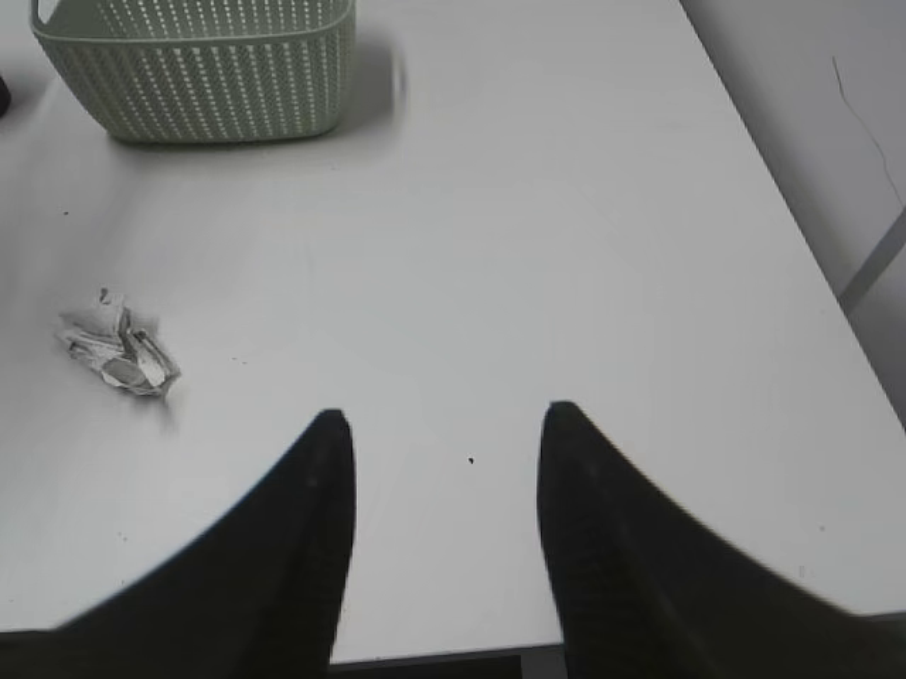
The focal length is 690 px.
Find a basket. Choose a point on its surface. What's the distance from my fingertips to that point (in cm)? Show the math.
Where the fingertips would meet: at (449, 459), depth ≈ 12.1 cm
Basket: at (164, 71), depth ≈ 44.5 cm
Forward = object depth - fingertip depth = 44.5 - 12.1 = 32.4 cm
Right of the fingertips ≈ -18.4 cm
Down from the fingertips ≈ -18.0 cm
Distance = sqrt(forward^2 + right^2 + down^2) = sqrt(32.4^2 + (-18.4)^2 + (-18.0)^2) = 41.4 cm
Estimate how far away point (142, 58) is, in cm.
43.7
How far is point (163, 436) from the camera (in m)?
0.37
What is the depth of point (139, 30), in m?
0.56
